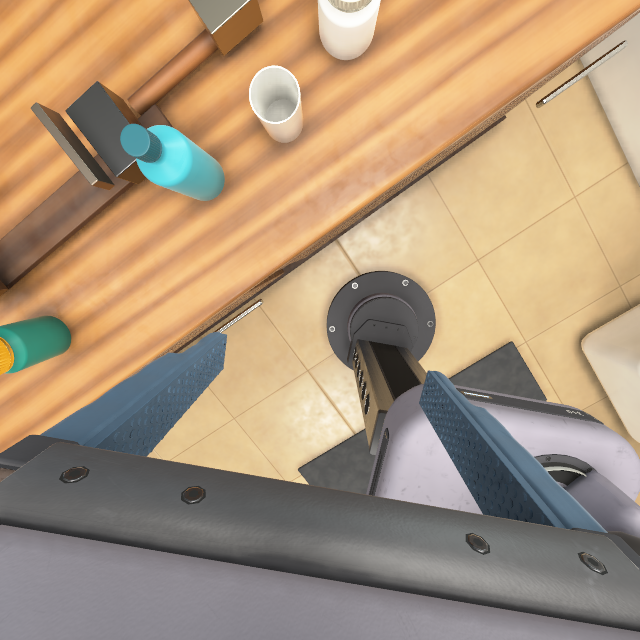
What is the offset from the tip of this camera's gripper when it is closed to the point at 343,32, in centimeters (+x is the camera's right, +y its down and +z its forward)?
(2.7, -40.3, 20.6)

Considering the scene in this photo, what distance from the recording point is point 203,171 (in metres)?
0.430

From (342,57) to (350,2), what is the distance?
9.8cm

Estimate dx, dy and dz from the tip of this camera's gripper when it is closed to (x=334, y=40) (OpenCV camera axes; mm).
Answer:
(17, -411, 228)

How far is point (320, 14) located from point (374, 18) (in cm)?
7.0

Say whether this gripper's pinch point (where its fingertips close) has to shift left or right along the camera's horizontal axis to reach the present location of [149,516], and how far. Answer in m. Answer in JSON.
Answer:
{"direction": "left", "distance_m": 0.034}

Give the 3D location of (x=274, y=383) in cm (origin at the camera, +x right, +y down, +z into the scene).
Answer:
(-21.8, 30.5, 153.2)

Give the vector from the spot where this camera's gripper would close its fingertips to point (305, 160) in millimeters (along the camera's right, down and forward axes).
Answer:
(-26, -286, 302)

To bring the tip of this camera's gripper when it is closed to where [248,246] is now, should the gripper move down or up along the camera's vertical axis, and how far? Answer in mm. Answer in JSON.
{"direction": "up", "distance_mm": 156}

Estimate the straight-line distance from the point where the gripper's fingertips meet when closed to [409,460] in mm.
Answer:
207

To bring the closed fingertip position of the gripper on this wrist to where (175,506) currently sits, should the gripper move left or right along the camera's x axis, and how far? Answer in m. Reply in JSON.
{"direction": "left", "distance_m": 0.031}

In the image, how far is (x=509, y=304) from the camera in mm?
1417

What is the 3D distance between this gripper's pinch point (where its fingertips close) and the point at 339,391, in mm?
1365

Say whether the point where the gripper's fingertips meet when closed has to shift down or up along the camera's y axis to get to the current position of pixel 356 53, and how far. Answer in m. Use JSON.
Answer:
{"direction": "up", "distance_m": 0.416}

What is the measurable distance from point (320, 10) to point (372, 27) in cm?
7.3

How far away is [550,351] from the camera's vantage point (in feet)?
4.788

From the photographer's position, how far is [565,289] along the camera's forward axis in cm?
139.6

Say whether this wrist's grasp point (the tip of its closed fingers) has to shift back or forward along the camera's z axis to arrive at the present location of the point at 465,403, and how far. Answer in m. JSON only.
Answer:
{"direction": "back", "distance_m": 0.046}

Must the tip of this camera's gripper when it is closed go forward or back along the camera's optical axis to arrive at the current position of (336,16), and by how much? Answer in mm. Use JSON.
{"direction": "forward", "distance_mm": 188}

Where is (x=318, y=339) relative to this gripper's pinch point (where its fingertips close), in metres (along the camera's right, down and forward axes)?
(-0.010, 0.059, 1.272)
